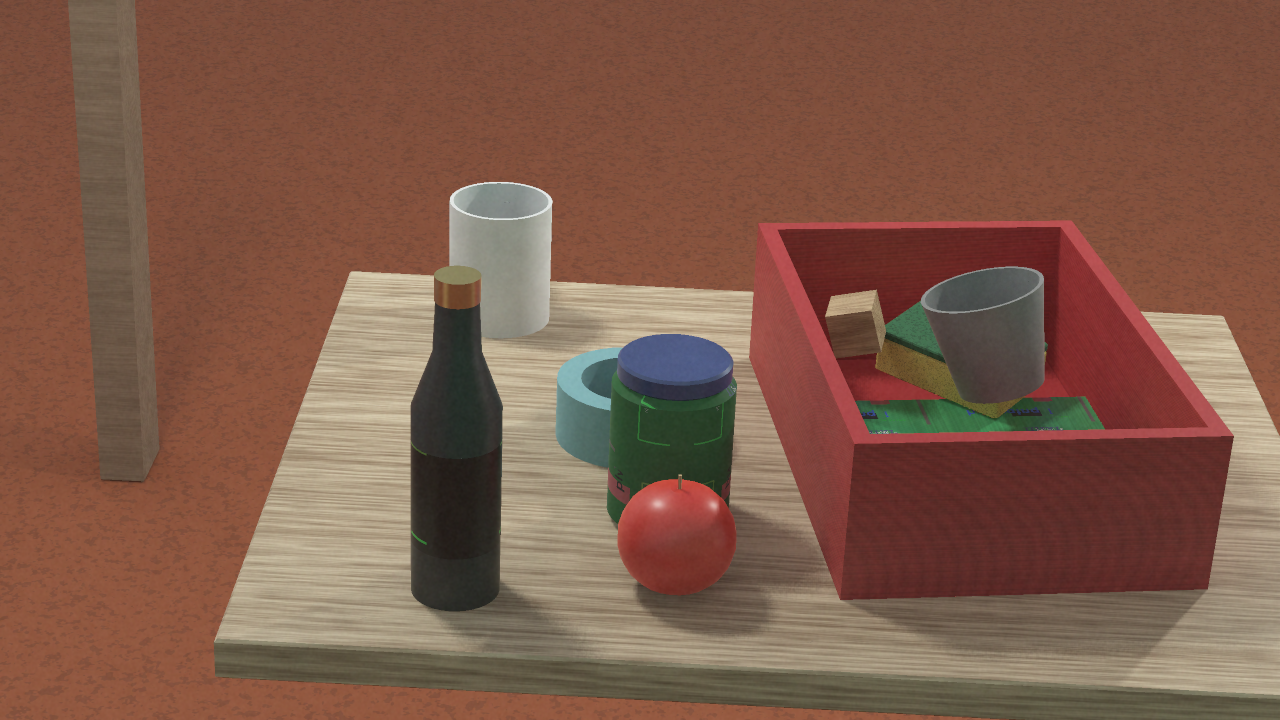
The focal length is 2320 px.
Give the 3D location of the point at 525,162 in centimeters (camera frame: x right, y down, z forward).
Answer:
(-21.3, -36.7, 430.2)

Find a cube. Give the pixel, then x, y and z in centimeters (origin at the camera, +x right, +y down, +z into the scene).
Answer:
[855, 324], at (16.1, -2.6, 172.8)

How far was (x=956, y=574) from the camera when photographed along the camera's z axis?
1.578 m

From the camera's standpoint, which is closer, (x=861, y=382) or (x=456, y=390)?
(x=456, y=390)

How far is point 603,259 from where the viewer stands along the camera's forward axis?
12.815 feet

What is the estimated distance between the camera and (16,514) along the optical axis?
3.057 m

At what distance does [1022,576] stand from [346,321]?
25.54 inches

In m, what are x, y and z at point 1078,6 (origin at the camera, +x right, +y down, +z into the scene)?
(1.013, -0.817, 5.356)

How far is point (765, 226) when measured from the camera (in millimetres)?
1857

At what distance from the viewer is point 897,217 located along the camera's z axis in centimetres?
413.2

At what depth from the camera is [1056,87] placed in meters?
4.822

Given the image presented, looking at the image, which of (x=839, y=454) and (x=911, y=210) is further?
(x=911, y=210)

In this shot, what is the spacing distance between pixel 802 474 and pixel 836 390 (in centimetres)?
12.3

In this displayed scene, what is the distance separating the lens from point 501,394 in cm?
183.5

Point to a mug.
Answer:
(505, 253)

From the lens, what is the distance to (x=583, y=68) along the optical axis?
4807 millimetres

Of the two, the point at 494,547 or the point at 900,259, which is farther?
the point at 900,259

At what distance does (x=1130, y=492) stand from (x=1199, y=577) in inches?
3.56

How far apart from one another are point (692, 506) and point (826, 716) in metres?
1.230
